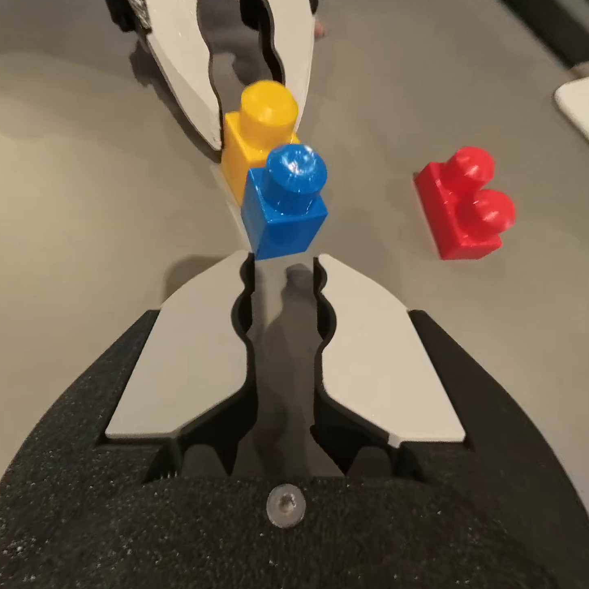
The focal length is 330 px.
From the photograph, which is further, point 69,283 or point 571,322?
point 571,322

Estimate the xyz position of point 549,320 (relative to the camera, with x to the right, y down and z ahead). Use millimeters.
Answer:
(140, 13, 186)

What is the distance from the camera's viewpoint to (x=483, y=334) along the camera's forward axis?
0.170m

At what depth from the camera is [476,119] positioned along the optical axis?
0.795 feet

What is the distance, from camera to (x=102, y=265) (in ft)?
0.432

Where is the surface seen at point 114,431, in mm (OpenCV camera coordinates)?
(-35, 26, 63)

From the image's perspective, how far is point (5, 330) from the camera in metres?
0.114

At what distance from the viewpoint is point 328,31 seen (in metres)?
0.237

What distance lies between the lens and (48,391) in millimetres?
112

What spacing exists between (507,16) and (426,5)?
4.16 inches

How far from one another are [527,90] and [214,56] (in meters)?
0.265

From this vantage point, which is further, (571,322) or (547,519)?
(571,322)

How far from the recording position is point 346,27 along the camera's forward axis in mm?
245

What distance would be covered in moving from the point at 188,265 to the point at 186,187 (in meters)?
0.042

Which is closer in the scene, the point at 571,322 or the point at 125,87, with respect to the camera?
the point at 125,87

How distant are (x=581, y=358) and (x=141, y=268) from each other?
0.748 feet

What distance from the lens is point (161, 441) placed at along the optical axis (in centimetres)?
6.2
